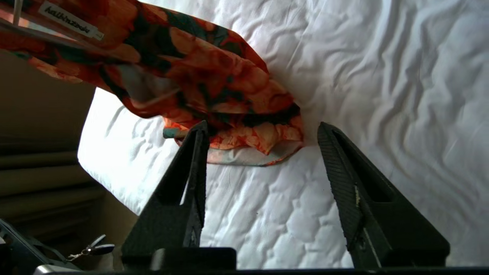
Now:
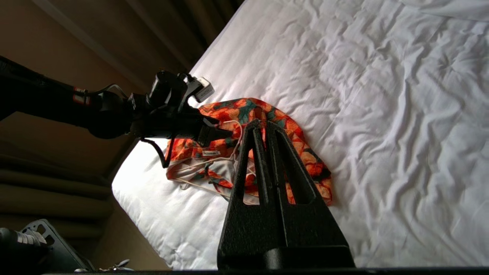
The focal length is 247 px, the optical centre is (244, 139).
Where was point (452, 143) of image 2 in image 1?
[453, 46]
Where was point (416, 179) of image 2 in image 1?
[405, 101]
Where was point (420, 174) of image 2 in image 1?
[410, 94]
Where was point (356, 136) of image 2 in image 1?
[330, 56]
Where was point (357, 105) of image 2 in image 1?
[329, 14]
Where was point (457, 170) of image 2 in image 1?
[456, 82]
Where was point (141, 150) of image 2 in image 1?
[94, 115]
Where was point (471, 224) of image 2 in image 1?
[467, 147]
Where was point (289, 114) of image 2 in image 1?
[247, 40]
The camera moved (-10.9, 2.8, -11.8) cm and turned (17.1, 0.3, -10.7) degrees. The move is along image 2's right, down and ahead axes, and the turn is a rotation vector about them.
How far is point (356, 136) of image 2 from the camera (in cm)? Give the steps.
Match in image 1: (330, 56)
Lens distortion: small
With the camera's turn undone = (330, 56) rotated by (-17.1, -0.3, 10.7) degrees = (331, 149)
Parallax in x = 331 - 356 = -25 px
Pixels from centre = 331 - 244 = 87 px
Depth = (focal length * move right - pixels from centre * move ahead) / parallax = (247 * (-10.9) - 87 * (-11.8)) / (-25) = (-2692.3 - (-1026.6)) / (-25) = -1665.7 / (-25) = 66.6 cm
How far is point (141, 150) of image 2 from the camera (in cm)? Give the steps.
Match in image 1: (94, 115)
Lens distortion: small
With the camera's turn undone = (94, 115) rotated by (-17.1, -0.3, 10.7) degrees = (93, 161)
Parallax in x = 93 - 141 = -48 px
Pixels from centre = 93 - 244 = -151 px
Depth = (focal length * move right - pixels from centre * move ahead) / parallax = (247 * (-10.9) - (-151) * (-11.8)) / (-48) = (-2692.3 - 1781.8) / (-48) = -4474.1 / (-48) = 93.2 cm
